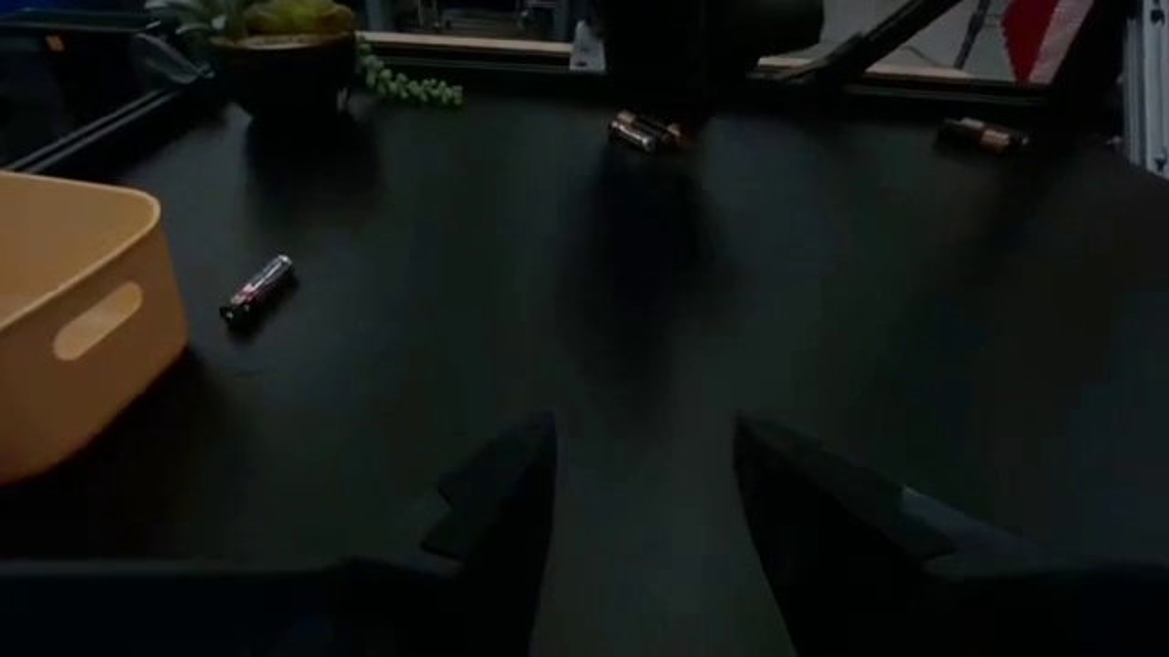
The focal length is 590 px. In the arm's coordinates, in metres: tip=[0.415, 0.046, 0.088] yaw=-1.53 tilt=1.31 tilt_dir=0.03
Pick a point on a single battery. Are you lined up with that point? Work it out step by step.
Single battery: at (258, 287)
Spot straight below the gripper: below the image
Error right in the image ≈ -0.158 m
Error up in the image ≈ 0.153 m
Image right, in the arm's axes = (cos(yaw), sin(yaw)) = (cos(-1.53), sin(-1.53)) = (0.041, -0.999)
Image up, in the arm's axes = (-sin(yaw), cos(yaw)) = (0.999, 0.041)
Move = error right · image right + error up · image up = -0.158 · (0.041, -0.999) + 0.153 · (0.999, 0.041) = (0.146, 0.164) m
New position = tip + move = (0.415, 0.046) + (0.146, 0.164) = (0.561, 0.210) m
Length of the move = √(0.146² + 0.164²) = 0.220 m
Lined up (within 0.02 m)? 0.220 ≥ 0.02, so no
